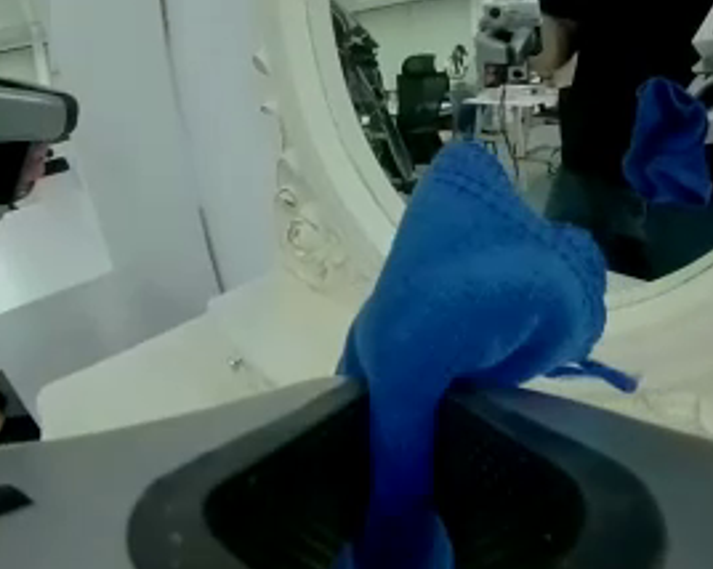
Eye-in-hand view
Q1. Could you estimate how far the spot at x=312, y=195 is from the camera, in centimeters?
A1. 47 cm, roughly.

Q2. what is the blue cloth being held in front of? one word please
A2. mirror

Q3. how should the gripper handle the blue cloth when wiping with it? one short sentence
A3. grip it firmly so it doesn't slip, and wipe with light pressure using the soft part.

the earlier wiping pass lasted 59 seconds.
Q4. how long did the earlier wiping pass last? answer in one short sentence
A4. it lasted 59 seconds.

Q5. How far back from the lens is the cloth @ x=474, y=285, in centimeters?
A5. 10 cm, roughly.

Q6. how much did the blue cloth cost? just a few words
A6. can't tell from the photo

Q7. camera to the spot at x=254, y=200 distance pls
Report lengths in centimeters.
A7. The camera is 72 cm from the spot at x=254, y=200.

